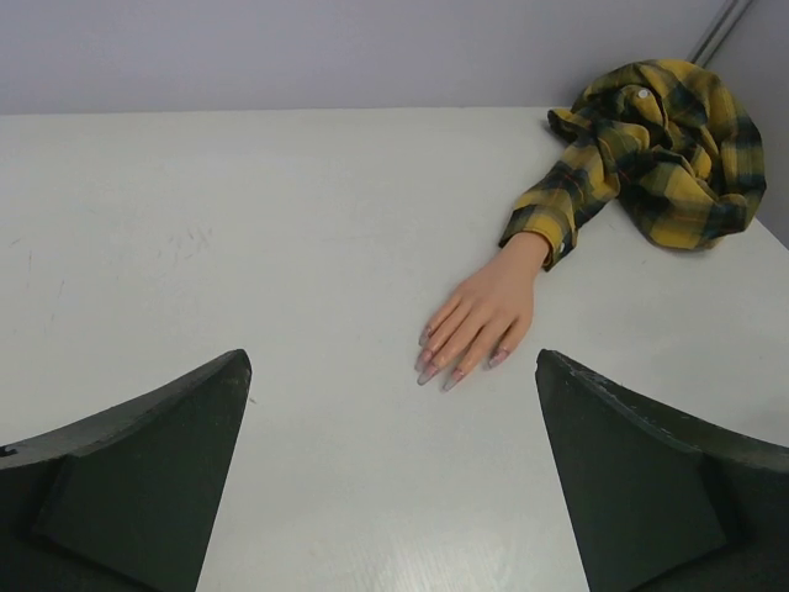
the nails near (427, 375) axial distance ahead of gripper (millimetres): 160
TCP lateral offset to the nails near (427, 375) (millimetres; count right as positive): 30
